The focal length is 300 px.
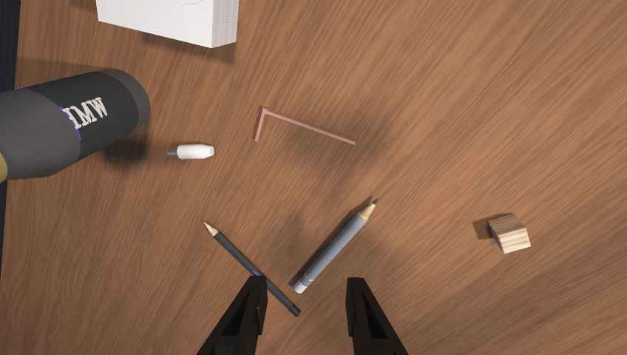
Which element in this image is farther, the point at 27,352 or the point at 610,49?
the point at 27,352

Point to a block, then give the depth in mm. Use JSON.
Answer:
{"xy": [509, 233], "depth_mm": 223}

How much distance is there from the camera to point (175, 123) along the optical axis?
0.756 feet

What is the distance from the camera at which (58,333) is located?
1.278 ft

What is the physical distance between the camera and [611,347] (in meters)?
0.295

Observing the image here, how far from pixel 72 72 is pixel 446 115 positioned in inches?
10.61

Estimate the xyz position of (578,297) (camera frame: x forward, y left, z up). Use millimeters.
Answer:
(269, -237, -107)

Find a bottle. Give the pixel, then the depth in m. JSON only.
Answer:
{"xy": [66, 120], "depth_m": 0.159}

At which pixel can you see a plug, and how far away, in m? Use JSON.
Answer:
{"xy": [191, 151], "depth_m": 0.228}

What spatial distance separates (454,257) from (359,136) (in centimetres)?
14.0

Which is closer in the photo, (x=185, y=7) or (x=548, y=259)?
(x=185, y=7)

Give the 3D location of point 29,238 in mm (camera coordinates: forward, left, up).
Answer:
(310, 292, -63)

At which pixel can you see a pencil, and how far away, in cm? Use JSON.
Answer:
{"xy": [252, 268], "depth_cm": 28.7}

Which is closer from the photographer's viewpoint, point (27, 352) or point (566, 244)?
point (566, 244)

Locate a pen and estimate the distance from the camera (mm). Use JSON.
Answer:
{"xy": [334, 247], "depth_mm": 259}

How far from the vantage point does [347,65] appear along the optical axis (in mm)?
197

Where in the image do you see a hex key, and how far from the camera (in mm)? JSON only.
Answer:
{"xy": [299, 123], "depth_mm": 215}

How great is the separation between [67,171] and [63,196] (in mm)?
30

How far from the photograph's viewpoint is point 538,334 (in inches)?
11.69

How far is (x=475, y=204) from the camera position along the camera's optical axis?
0.236m

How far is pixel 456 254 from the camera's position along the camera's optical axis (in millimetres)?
261

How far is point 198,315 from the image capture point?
1.117 feet

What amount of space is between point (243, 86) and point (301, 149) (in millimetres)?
61
